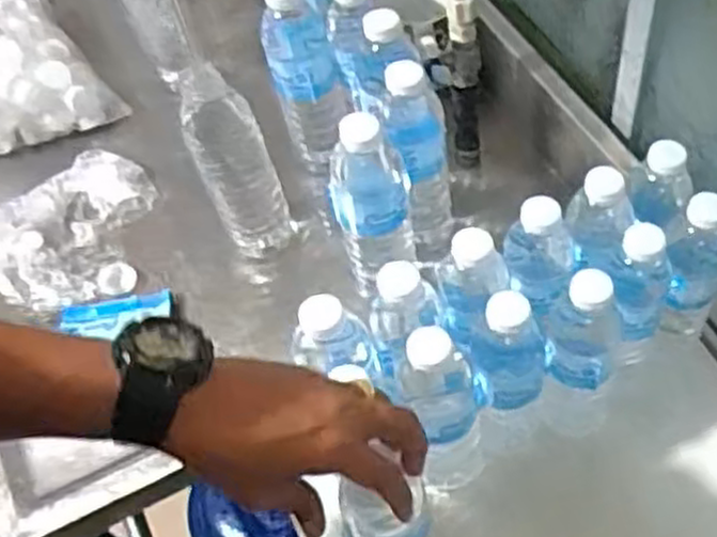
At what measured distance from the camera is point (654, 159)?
2.105ft

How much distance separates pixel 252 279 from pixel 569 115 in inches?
13.59

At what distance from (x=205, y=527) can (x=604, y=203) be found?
78.4 centimetres

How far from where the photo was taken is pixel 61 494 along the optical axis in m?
0.713

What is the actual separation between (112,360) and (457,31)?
17.56 inches

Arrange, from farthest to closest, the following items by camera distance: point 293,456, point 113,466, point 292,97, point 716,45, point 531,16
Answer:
point 531,16, point 292,97, point 113,466, point 716,45, point 293,456

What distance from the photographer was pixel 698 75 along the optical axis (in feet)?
2.101

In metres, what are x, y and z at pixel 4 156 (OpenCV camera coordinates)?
(-0.355, -0.115, 0.945)

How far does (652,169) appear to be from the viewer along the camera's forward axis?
645 millimetres

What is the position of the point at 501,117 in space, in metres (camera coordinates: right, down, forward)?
(0.155, -0.161, 0.868)

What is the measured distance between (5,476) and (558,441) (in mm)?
453

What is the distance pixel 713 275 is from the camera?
64.2 centimetres

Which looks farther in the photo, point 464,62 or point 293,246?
point 293,246

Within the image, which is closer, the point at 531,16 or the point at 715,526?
the point at 715,526

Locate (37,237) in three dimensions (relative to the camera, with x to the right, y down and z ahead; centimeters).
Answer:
(-30.0, -2.9, 87.1)

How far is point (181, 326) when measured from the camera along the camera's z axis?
471mm

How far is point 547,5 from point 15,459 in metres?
0.681

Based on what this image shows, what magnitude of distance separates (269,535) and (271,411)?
0.742 m

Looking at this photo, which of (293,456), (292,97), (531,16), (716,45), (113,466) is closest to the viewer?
(293,456)

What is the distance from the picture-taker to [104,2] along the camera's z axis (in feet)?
3.676

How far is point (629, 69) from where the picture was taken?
700mm

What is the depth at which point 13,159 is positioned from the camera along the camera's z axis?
0.950 meters

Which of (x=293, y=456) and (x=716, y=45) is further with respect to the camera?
(x=716, y=45)
